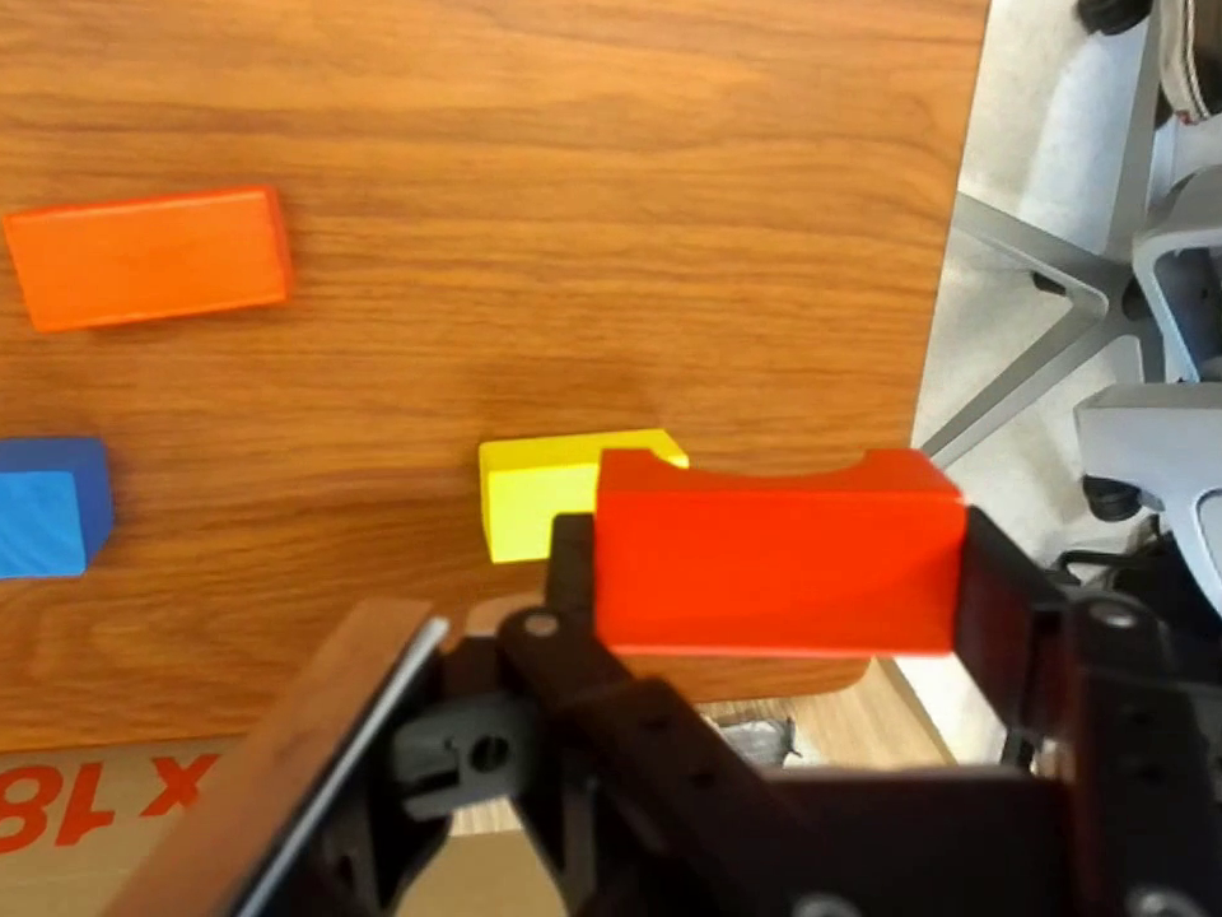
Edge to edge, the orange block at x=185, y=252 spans 2.8 cm.
